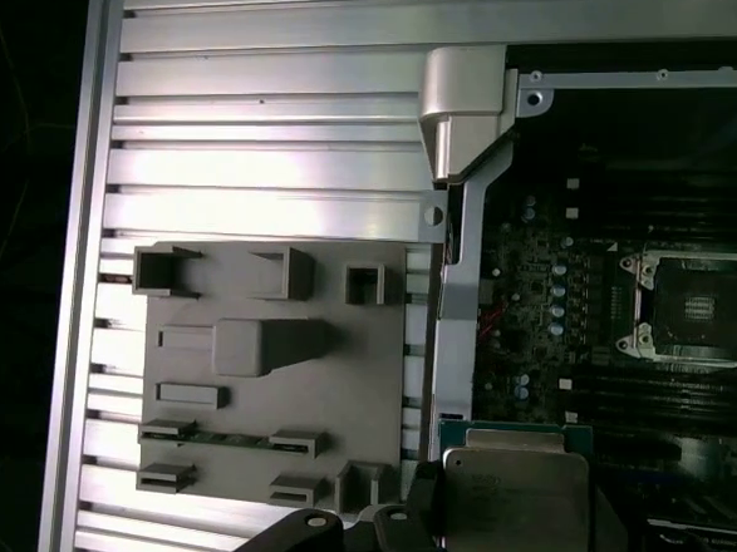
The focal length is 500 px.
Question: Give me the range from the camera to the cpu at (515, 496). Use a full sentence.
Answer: The distance between the camera and the cpu at (515, 496) comes out to 12.2 centimetres.

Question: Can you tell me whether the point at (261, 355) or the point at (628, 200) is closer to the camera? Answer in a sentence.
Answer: When the point at (261, 355) and the point at (628, 200) are compared by distance to the camera, the closer is the point at (261, 355).

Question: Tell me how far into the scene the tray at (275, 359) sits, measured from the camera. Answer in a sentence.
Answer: The tray at (275, 359) appears at a camera distance of 26.4 centimetres.

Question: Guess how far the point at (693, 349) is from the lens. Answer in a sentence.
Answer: Along the camera's viewing axis, the point at (693, 349) is 30.6 centimetres out.

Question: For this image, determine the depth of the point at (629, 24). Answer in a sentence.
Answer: The camera sees the point at (629, 24) at a depth of 34.1 centimetres.

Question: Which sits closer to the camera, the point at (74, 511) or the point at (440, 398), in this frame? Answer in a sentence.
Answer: Of the point at (74, 511) and the point at (440, 398), the one in front from the camera's view is the point at (440, 398).

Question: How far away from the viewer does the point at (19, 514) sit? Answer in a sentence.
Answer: The image puts the point at (19, 514) at a depth of 130.5 centimetres.

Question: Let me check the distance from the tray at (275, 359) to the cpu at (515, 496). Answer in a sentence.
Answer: In the real scene, the tray at (275, 359) and the cpu at (515, 496) are separated by 16.7 centimetres, point to point.

